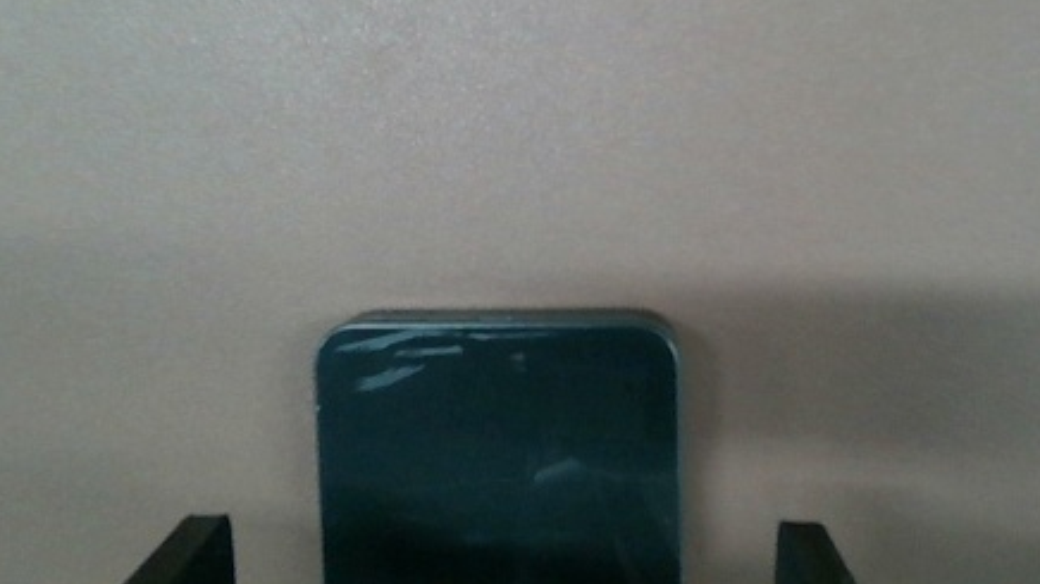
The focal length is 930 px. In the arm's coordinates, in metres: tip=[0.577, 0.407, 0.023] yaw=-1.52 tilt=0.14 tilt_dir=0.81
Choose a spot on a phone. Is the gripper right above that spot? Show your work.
Phone: pixel (497, 444)
Spot straight below the gripper: (524, 515)
Error right in the image ≈ -0.004 m
Error up in the image ≈ 0.013 m
Image right, in the arm's axes = (cos(yaw), sin(yaw)) = (cos(-1.52), sin(-1.52)) = (0.051, -0.999)
Image up, in the arm's axes = (-sin(yaw), cos(yaw)) = (0.999, 0.051)
Move = error right * image right + error up * image up = -0.004 * (0.051, -0.999) + 0.013 * (0.999, 0.051) = (0.013, 0.005) m
Target = tip + move = (0.577, 0.407) + (0.013, 0.005) = (0.590, 0.412) m
Distance to move = sqrt(0.013^2 + 0.005^2) = 0.014 m
Lined up (within 0.02 m)? 0.014 < 0.02, so yes
